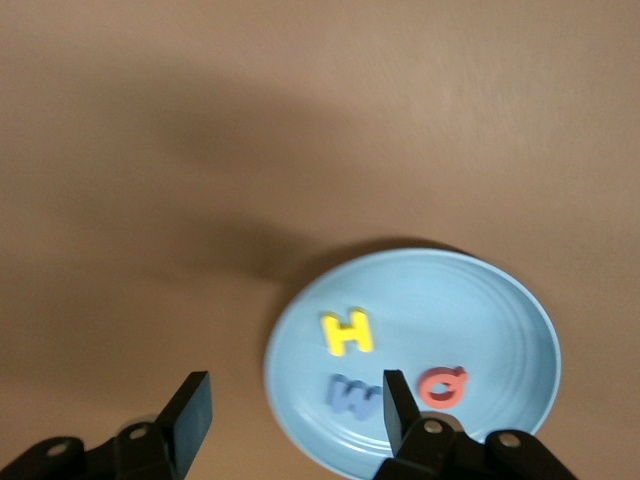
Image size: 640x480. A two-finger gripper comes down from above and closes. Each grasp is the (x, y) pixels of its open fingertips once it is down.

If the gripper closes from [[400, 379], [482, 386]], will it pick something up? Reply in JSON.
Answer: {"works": true}

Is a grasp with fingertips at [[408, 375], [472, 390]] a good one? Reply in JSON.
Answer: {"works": true}

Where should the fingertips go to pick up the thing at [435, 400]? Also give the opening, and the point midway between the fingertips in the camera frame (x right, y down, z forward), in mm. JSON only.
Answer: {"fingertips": [[420, 355], [457, 412]], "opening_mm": 59, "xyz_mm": [86, 106, 284]}

